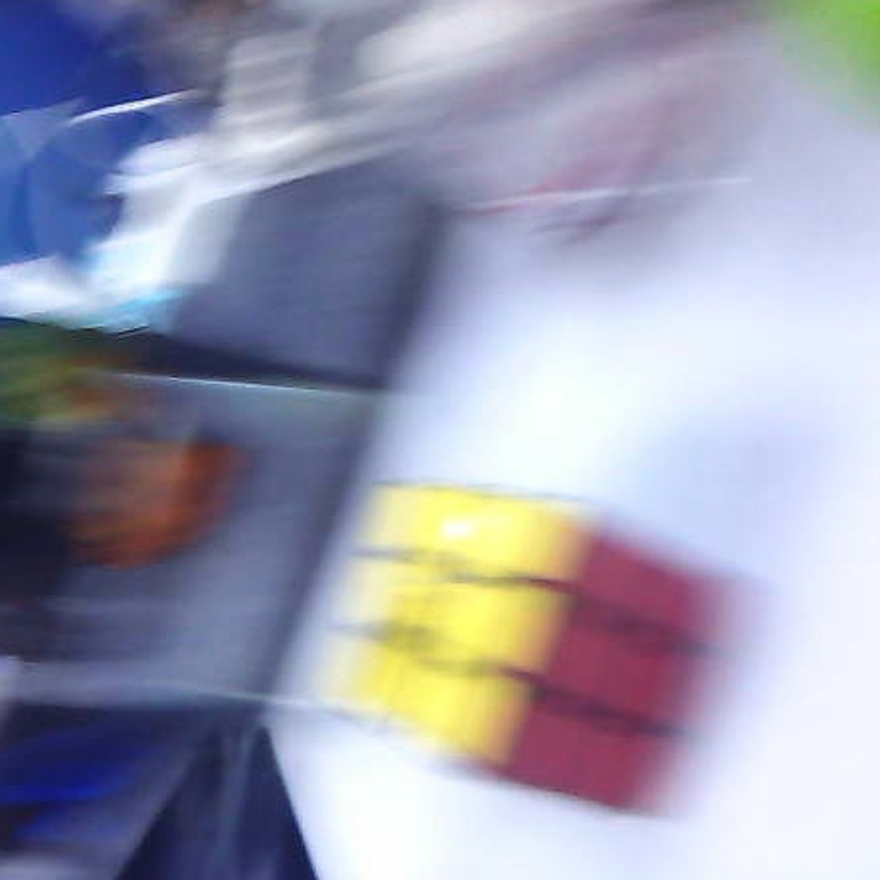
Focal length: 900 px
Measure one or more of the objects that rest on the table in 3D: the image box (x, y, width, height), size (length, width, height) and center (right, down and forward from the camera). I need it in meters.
1. yellow and red cube: [336, 486, 386, 321], [0.139, 0.056, 0.058], [-0.007, 0.046, 0.258] m

